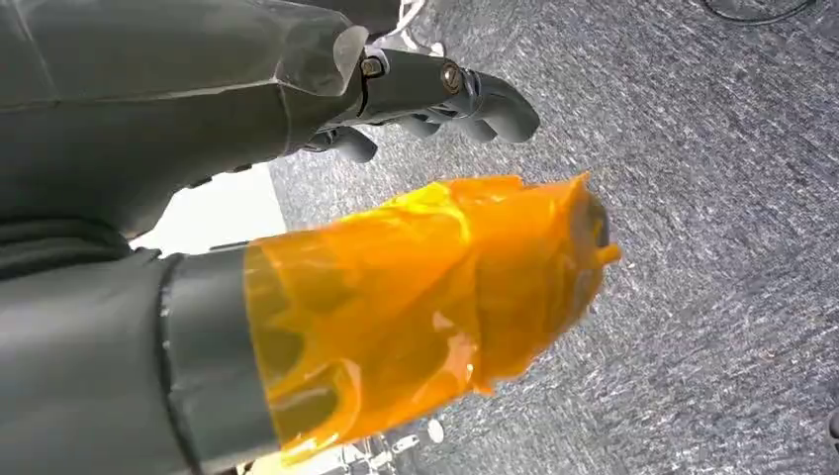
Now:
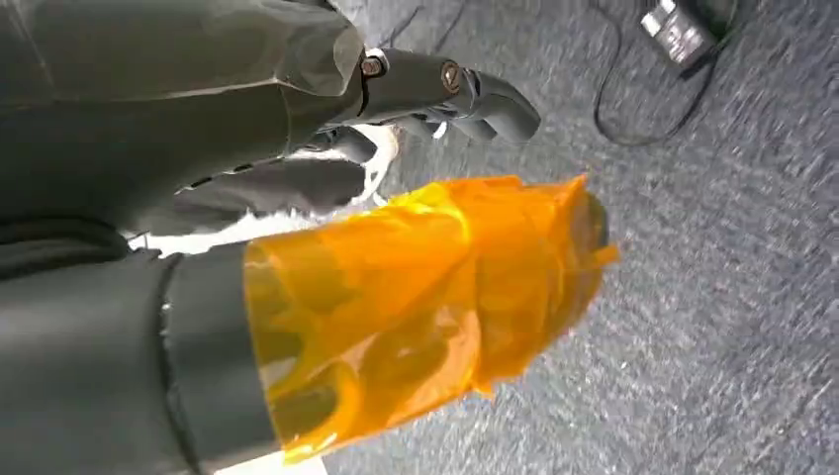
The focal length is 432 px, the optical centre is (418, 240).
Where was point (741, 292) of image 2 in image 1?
[793, 216]
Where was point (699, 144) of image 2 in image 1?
[819, 33]
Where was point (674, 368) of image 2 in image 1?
[684, 278]
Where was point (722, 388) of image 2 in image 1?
[728, 306]
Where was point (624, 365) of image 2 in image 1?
[632, 265]
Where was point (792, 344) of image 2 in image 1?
[824, 279]
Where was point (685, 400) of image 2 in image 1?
[683, 309]
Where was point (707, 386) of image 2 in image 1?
[713, 301]
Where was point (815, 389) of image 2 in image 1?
[828, 325]
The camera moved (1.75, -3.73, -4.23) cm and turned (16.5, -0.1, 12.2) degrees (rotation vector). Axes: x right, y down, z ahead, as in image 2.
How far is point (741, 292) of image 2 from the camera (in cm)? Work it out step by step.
In image 1: (793, 216)
Lens distortion: small
Corrected for the turn = (793, 216) rotated by (-16.5, 0.1, -12.2) degrees = (794, 261)
Parallax in x = 794 - 741 = 53 px
Pixels from centre = 794 - 418 = 376 px
Depth = (focal length * move right - pixels from centre * move ahead) / parallax = (432 * 1.75 - 376 * (-4.23)) / 53 = (756 - (-1590.48)) / 53 = 2346.48 / 53 = 44.3 cm
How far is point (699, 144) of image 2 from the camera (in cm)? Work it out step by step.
In image 1: (819, 33)
Lens distortion: small
Corrected for the turn = (819, 33) rotated by (-16.5, 0.1, -12.2) degrees = (742, 101)
Parallax in x = 742 - 699 = 43 px
Pixels from centre = 742 - 418 = 324 px
Depth = (focal length * move right - pixels from centre * move ahead) / parallax = (432 * 1.75 - 324 * (-4.23)) / 43 = (756 - (-1370.52)) / 43 = 2126.52 / 43 = 49.5 cm
